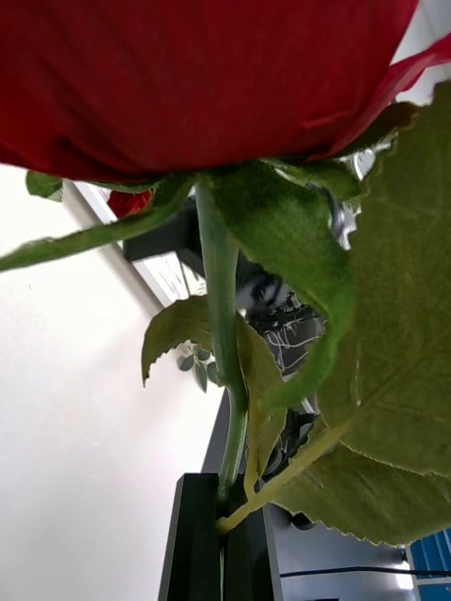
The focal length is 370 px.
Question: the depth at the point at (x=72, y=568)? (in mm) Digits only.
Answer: 370

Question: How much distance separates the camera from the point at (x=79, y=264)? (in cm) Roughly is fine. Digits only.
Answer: 55

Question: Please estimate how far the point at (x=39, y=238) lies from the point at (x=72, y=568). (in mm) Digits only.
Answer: 398

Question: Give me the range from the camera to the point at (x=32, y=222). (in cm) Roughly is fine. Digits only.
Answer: 51

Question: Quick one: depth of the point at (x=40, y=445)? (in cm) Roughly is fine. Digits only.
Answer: 39

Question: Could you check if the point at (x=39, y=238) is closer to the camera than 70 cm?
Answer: yes

